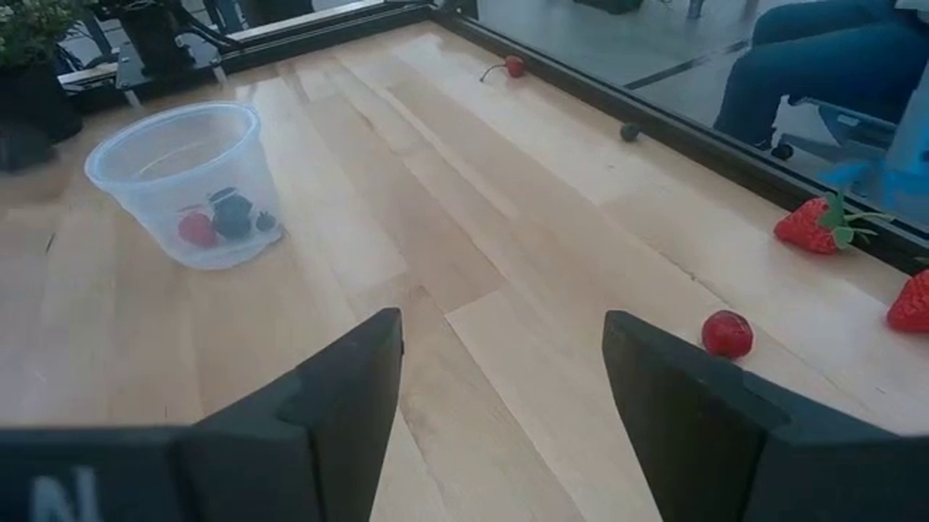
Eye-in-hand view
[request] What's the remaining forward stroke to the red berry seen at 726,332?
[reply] 4.2 in
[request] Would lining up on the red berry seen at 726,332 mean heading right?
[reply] Yes
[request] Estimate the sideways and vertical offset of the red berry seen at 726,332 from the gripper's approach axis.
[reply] 4.7 in right, then 2.4 in down
